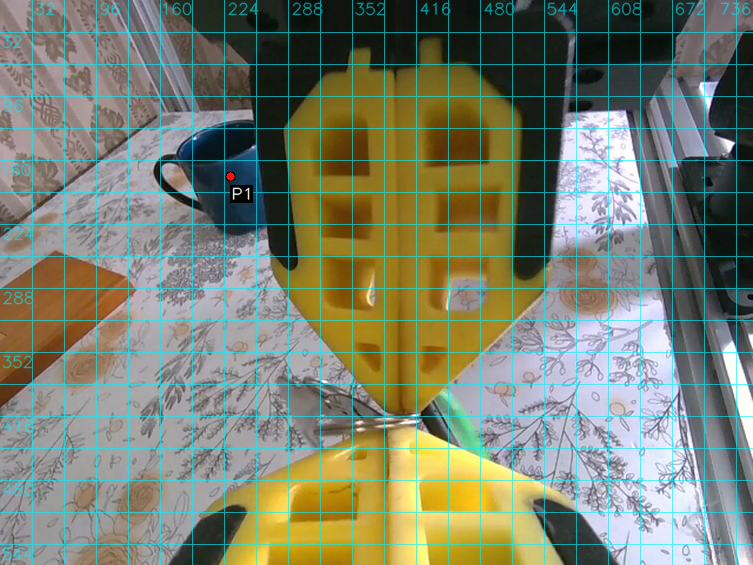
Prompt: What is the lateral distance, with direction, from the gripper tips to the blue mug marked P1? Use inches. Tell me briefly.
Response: Around 5.6 inches to the left.

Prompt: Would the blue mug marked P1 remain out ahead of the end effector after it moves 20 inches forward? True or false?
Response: False

